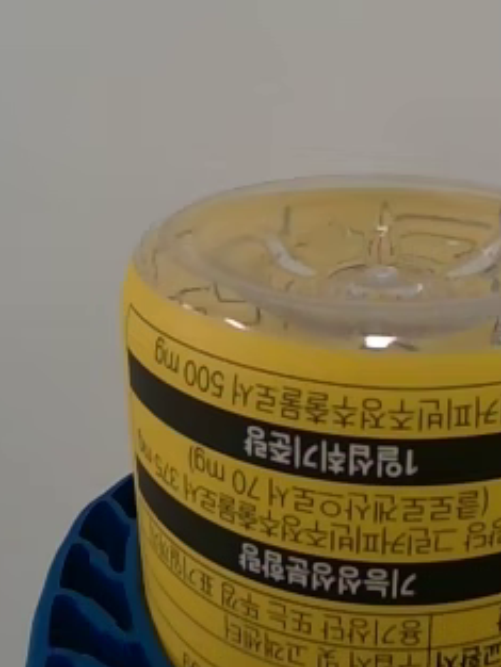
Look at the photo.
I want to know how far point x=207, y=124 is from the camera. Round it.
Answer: Around 0.21m.
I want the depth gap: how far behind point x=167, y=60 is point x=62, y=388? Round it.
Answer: Around 0.05m.
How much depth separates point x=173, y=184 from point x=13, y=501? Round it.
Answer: Around 0.06m.
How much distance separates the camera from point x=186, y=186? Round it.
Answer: Around 0.22m.
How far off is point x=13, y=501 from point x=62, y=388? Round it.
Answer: Around 0.05m.
